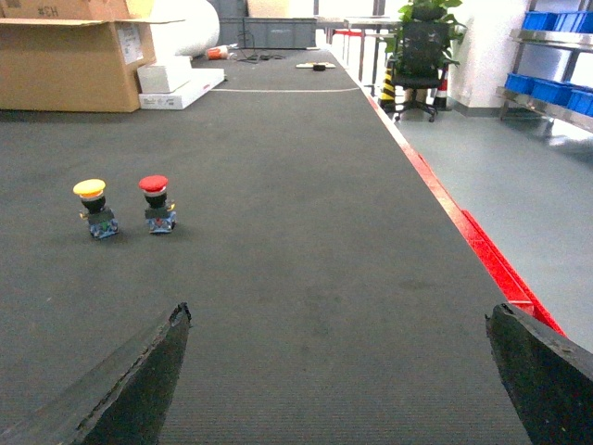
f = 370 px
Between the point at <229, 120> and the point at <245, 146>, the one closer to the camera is the point at <245, 146>.
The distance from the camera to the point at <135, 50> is 1.14 metres.
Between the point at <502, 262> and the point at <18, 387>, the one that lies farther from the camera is the point at <502, 262>.
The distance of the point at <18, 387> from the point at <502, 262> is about 0.56 metres.
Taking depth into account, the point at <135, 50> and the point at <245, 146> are 0.57 metres apart.
